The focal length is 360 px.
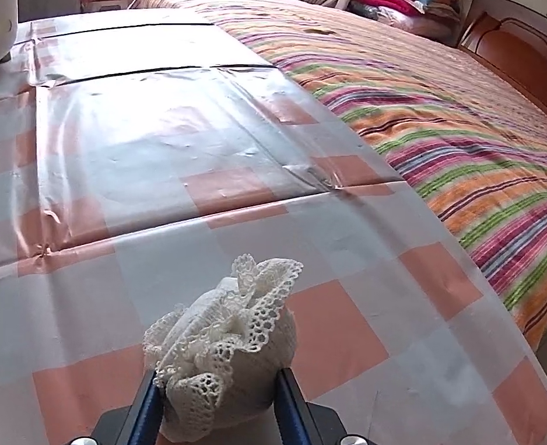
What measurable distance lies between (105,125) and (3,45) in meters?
0.274

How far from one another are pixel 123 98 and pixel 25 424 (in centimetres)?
29.0

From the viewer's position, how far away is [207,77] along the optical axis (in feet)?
1.246

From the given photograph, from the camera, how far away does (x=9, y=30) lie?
0.329m

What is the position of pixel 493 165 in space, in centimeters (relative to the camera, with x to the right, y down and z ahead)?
(29.9, -9.0, 41.8)

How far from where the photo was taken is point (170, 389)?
0.096 metres

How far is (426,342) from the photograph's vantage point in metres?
0.186

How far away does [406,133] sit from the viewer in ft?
1.296

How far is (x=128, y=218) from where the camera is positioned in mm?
196

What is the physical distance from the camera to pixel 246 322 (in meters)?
0.109

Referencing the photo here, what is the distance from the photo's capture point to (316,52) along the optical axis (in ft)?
1.869

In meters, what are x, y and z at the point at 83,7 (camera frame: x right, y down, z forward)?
(-0.960, -1.257, 1.527)

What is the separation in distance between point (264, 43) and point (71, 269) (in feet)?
1.753

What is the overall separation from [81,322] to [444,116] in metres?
0.529

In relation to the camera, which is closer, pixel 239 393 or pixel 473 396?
pixel 239 393

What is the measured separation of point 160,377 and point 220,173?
17.0 cm

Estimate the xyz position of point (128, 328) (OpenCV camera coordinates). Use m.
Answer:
(-0.065, 0.047, 0.147)

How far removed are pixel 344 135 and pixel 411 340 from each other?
0.734 feet

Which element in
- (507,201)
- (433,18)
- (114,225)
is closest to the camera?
(114,225)

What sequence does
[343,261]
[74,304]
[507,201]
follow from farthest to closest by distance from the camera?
[507,201] → [343,261] → [74,304]

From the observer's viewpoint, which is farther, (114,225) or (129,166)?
(129,166)

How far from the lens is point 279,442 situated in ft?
0.419
